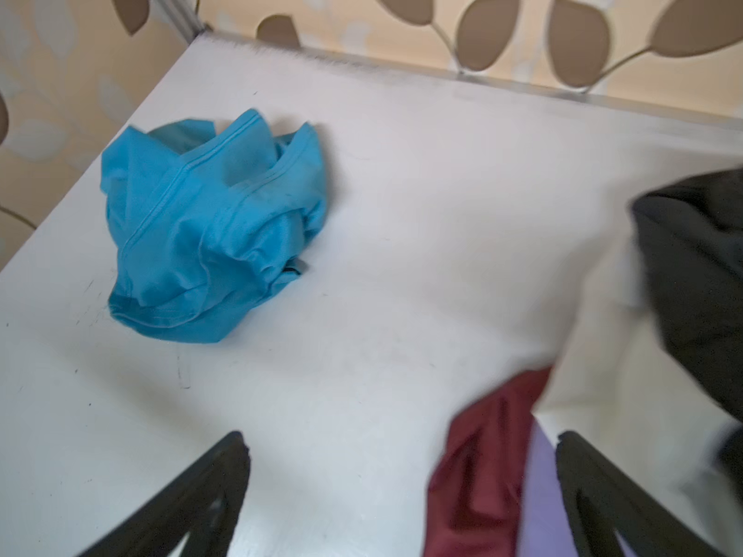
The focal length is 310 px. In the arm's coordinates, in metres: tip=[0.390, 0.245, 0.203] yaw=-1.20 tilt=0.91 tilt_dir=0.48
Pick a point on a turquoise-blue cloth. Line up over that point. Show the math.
Turquoise-blue cloth: pixel (211, 226)
Spot straight below the gripper: (428, 433)
Offset right in the picture ≈ -0.198 m
Offset up in the picture ≈ 0.170 m
Picture right, in the arm's axes = (cos(yaw), sin(yaw)) = (cos(-1.20), sin(-1.20)) = (0.362, -0.932)
Picture up, in the arm's axes = (-sin(yaw), cos(yaw)) = (0.932, 0.362)
Move = offset right × picture right + offset up × picture up = -0.198 × (0.362, -0.932) + 0.170 × (0.932, 0.362) = (0.087, 0.246) m
New position = tip + move = (0.390, 0.245) + (0.087, 0.246) = (0.477, 0.491) m
Length of the move = √(0.087² + 0.246²) = 0.261 m
Lined up before the move (within 0.02 m)? 0.261 ≥ 0.02, so no
